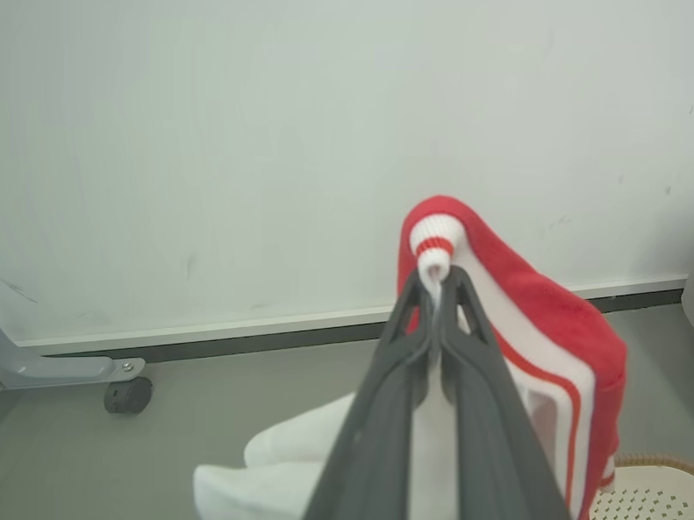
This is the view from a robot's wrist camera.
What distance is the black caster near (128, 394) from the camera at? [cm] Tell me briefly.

Measured from the camera, the black caster near (128, 394) is 69.2 centimetres away.

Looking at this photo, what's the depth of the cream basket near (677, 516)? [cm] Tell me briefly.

The distance from the camera to the cream basket near (677, 516) is 37.4 centimetres.

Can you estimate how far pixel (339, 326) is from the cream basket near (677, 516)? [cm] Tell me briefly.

The distance separating the cream basket near (677, 516) and pixel (339, 326) is roughly 53.7 centimetres.

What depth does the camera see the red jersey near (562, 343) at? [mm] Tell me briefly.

Relative to the camera, the red jersey near (562, 343) sits at a depth of 113 millimetres.

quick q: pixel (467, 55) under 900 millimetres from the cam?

Yes

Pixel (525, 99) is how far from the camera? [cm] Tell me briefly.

Seen from the camera, pixel (525, 99) lies at a depth of 53.3 centimetres.

